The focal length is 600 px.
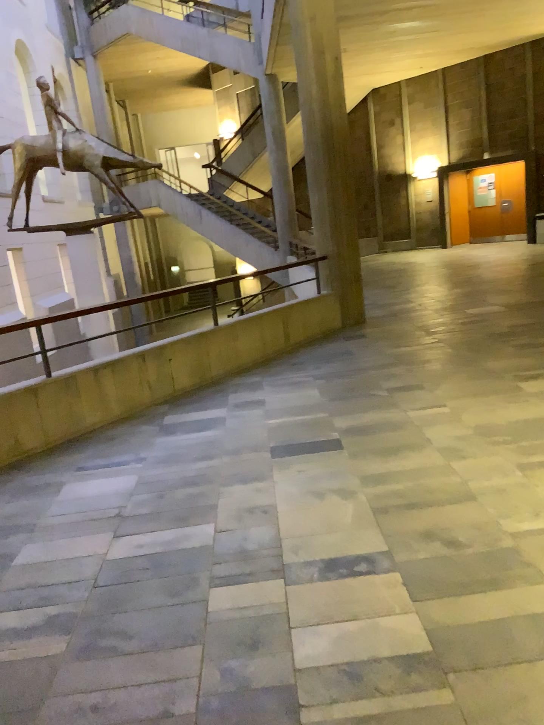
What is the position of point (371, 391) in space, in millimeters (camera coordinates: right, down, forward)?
(785, 284, 4715)

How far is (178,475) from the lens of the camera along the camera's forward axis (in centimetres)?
354

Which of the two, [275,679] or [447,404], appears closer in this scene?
[275,679]

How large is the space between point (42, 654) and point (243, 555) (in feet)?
2.82

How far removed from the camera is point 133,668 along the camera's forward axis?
201 cm

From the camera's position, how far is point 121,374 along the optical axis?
16.0 ft

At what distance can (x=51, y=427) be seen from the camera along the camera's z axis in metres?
4.39

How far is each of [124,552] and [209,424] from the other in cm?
171

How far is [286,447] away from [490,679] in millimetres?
2105

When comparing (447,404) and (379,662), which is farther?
(447,404)

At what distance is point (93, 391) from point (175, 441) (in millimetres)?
955

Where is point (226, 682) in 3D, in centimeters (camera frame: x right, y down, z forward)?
(-14, 103, 190)

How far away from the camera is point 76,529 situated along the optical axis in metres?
3.03

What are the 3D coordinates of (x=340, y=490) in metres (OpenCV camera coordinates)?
(0.36, 0.70, 3.10)

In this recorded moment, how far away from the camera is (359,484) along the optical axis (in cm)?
314

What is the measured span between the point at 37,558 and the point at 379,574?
1581 millimetres

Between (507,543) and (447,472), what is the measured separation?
72 centimetres

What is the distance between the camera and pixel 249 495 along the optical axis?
3.17 metres

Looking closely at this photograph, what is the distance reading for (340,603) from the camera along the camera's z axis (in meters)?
2.21

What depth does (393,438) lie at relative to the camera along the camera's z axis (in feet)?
12.1
